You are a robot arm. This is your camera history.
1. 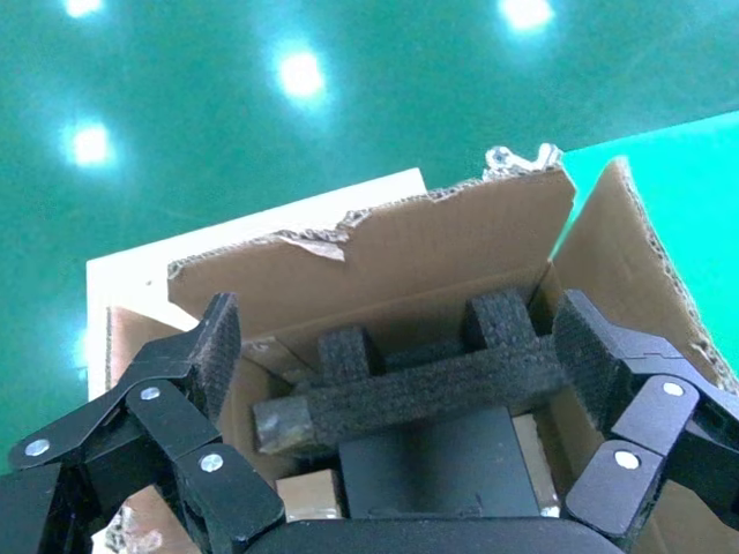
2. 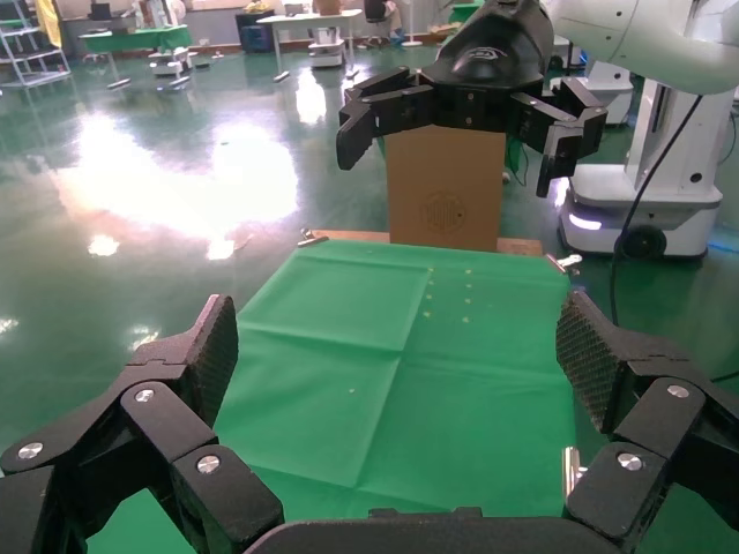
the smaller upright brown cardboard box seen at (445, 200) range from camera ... 176.9 centimetres.
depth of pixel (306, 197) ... 300.3 centimetres.
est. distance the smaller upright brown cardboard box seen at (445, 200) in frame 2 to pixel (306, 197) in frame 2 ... 140.5 centimetres.
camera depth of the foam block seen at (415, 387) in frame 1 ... 40.3 centimetres.
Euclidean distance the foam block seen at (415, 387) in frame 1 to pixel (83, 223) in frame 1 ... 40.3 centimetres.
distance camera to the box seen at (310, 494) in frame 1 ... 40.1 centimetres.
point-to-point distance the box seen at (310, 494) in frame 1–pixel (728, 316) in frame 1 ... 38.0 centimetres.
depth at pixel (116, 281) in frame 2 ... 229.7 centimetres.
